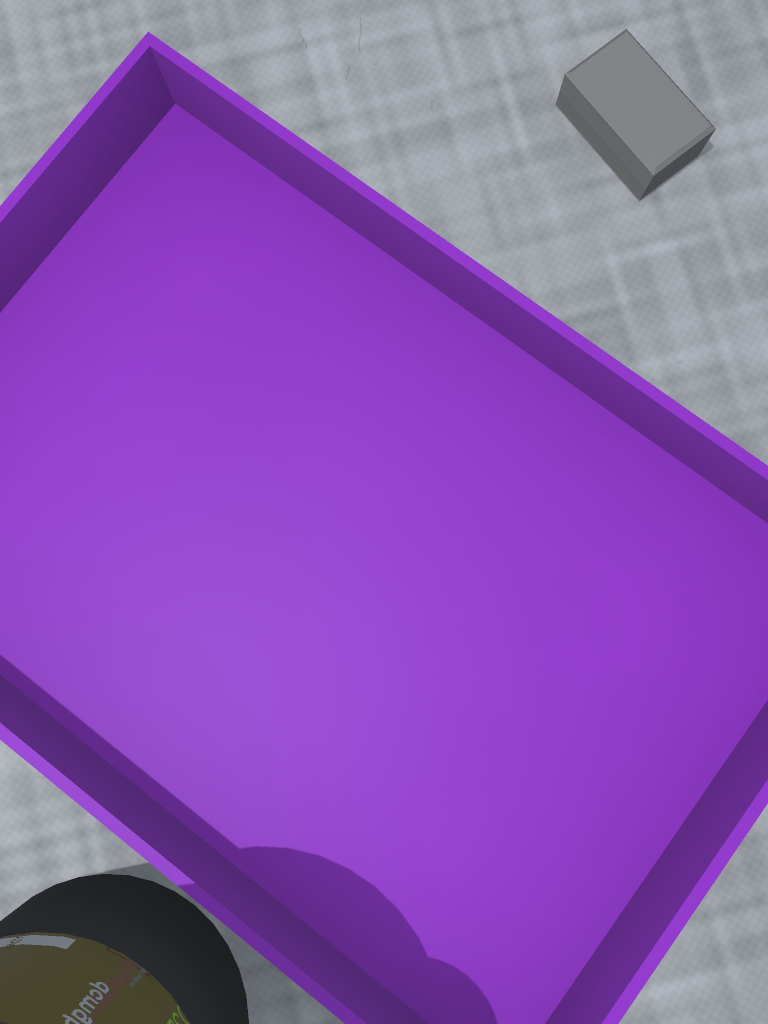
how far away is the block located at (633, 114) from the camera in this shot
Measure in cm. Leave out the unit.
22.1

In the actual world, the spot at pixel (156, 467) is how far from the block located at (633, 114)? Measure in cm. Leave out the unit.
16.4

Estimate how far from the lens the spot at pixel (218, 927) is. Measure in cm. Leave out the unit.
21.2

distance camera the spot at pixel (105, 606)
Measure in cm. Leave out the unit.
22.0

